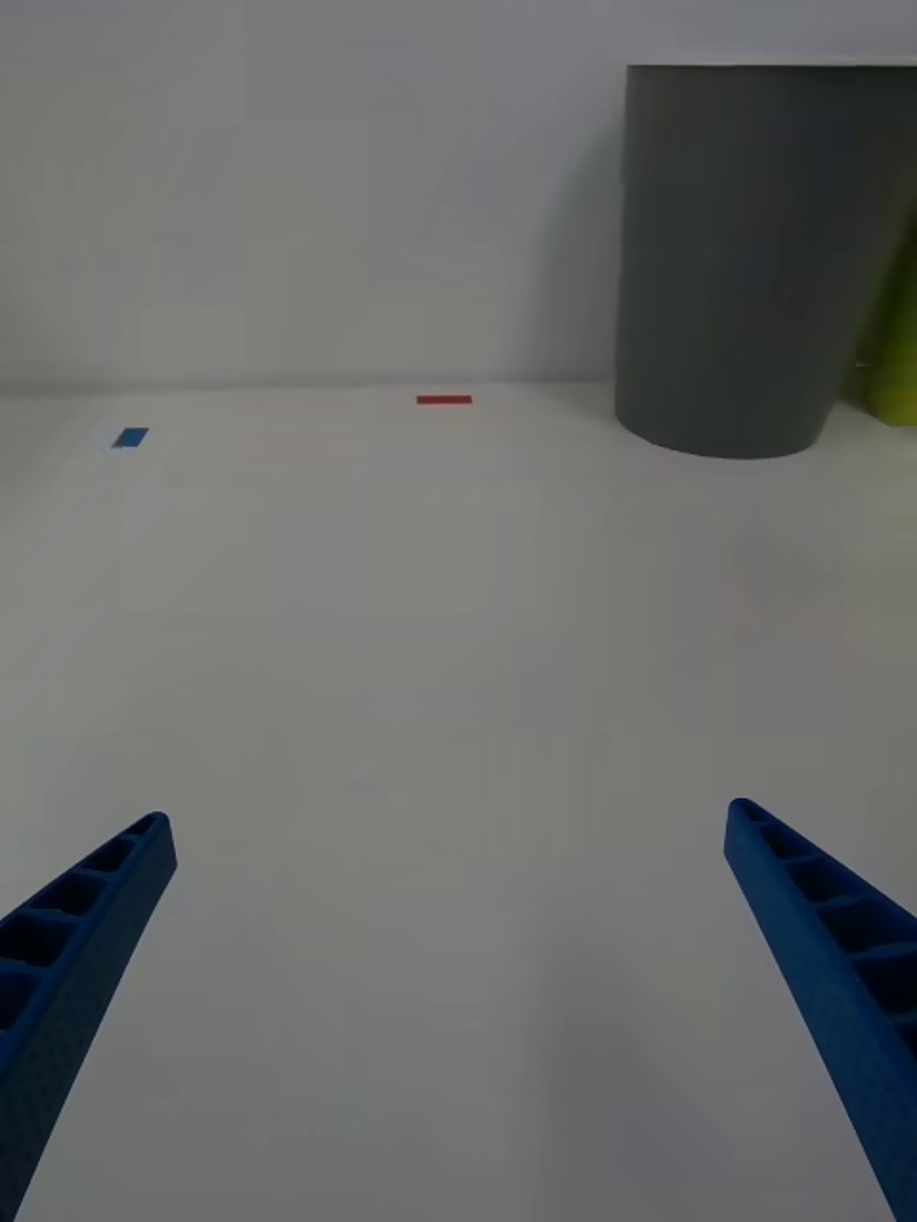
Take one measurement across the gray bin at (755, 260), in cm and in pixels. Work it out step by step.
Actual span ≈ 22.8 cm
Opposite edges: (759, 456), (774, 65)
Span in pixels = sqrt((774 - 759)^2 + (456 - 65)^2) = 391 px
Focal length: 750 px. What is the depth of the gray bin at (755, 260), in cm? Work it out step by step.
Distance from the camera = focal length * actual span / span in pixels = 750 * 22.8 / 391 = 43.7 cm
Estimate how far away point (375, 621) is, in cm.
36.9
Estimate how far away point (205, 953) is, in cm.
22.9
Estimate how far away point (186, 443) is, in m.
0.545
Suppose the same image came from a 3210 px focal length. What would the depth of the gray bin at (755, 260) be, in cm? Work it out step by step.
Distance from the camera = focal length * actual span / span in pixels = 3210 * 22.8 / 391 = 187.2 cm
